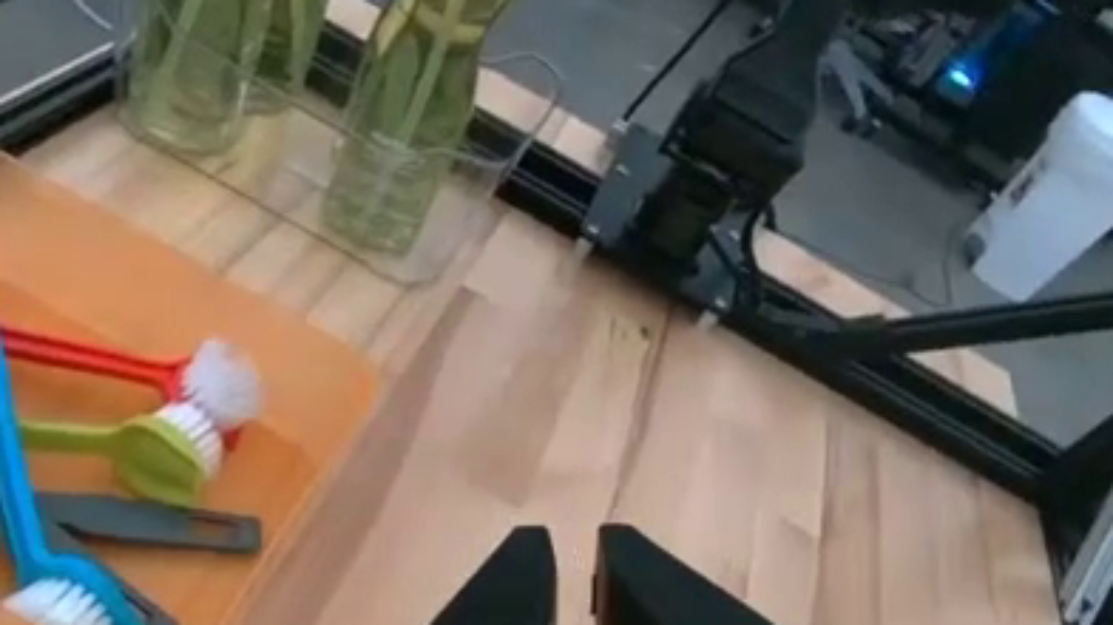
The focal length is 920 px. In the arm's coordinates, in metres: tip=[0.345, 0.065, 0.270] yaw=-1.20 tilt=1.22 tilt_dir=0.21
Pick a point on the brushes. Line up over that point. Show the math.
Brushes: pixel (7, 450)
Where the gripper would land: below the picture
Gap right in the picture ≈ -0.122 m
Gap up in the picture ≈ 0.188 m
Picture right, in the arm's axes = (cos(yaw), sin(yaw)) = (cos(-1.20), sin(-1.20)) = (0.362, -0.932)
Picture up, in the arm's axes = (-sin(yaw), cos(yaw)) = (0.932, 0.362)
Move = gap right × picture right + gap up × picture up = -0.122 × (0.362, -0.932) + 0.188 × (0.932, 0.362) = (0.131, 0.182) m
New position = tip + move = (0.345, 0.065) + (0.131, 0.182) = (0.476, 0.247) m
Distance to move = √(0.131² + 0.182²) = 0.224 m
Lined up before moving (within 0.02 m)? 0.224 ≥ 0.02, so no
